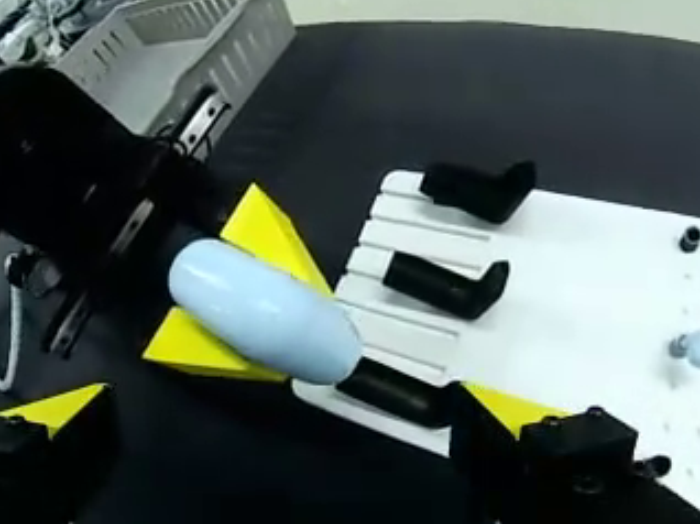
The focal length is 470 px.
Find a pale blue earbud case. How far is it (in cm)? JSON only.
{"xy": [265, 313], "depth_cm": 10.7}
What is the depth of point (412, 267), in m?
0.23
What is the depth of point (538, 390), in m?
0.19
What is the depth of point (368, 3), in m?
1.92
